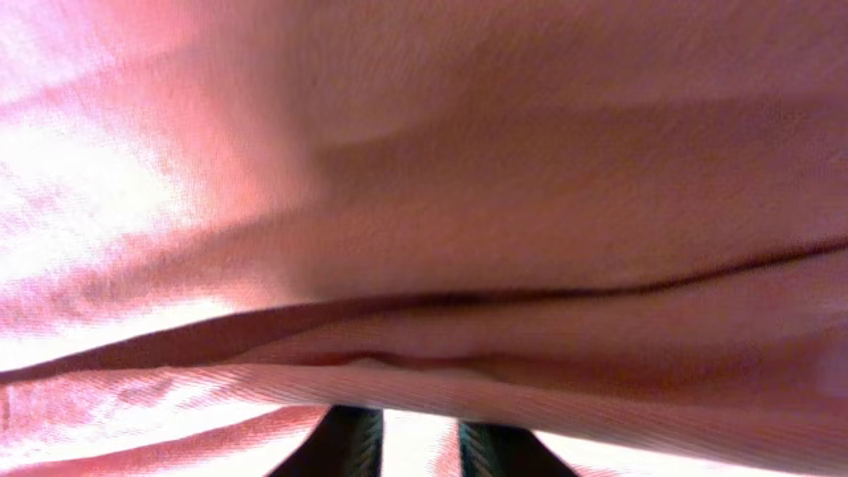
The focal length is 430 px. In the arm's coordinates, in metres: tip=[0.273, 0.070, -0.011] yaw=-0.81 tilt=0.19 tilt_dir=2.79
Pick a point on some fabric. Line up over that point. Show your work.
Fabric: at (460, 212)
Spot straight below the gripper: (423, 377)
Error right in the image ~ 0.005 m
Error up in the image ~ 0.038 m
Image right, in the arm's axes = (cos(yaw), sin(yaw)) = (cos(-0.81), sin(-0.81)) = (0.689, -0.724)
Image up, in the arm's axes = (-sin(yaw), cos(yaw)) = (0.724, 0.689)
Move = error right * image right + error up * image up = 0.005 * (0.689, -0.724) + 0.038 * (0.724, 0.689) = (0.031, 0.023) m
New position = tip + move = (0.273, 0.070) + (0.031, 0.023) = (0.304, 0.093) m
Length of the move = sqrt(0.031**2 + 0.023**2) = 0.039 m
Lined up to begin with (within 0.02 m)? 0.039 >= 0.02, so no
